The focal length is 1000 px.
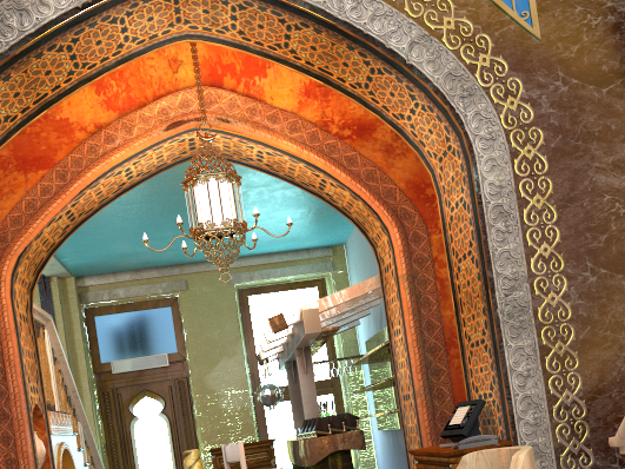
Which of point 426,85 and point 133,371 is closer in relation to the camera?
point 426,85

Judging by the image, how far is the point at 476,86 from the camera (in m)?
6.91

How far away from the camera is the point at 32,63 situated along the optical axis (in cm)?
709

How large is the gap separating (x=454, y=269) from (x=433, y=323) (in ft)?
7.54

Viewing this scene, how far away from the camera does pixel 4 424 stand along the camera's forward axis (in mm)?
9406

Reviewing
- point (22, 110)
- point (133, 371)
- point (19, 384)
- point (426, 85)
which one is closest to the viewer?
point (426, 85)

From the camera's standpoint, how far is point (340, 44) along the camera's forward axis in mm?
7281

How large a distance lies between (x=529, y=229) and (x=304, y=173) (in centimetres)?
415

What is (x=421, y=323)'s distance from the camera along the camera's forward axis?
9.89 meters

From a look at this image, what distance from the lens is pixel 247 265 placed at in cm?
1769

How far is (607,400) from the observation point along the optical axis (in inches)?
262

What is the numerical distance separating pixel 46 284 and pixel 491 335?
11.4 m

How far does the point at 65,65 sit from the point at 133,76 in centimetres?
247

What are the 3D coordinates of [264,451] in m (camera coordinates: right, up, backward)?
(-0.76, -3.58, -16.58)

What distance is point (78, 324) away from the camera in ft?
55.8

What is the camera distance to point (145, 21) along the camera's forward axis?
751 cm

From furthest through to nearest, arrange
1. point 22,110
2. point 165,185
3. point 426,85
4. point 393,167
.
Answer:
point 165,185 → point 393,167 → point 22,110 → point 426,85

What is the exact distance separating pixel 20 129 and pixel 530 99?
3.66 m

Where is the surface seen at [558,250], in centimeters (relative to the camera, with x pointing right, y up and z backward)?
(169, -10, -685)

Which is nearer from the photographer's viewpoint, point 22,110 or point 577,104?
point 577,104

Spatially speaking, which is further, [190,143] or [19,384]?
[190,143]

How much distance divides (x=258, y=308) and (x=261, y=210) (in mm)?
3745

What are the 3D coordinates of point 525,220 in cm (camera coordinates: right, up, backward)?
(145, 10, -686)
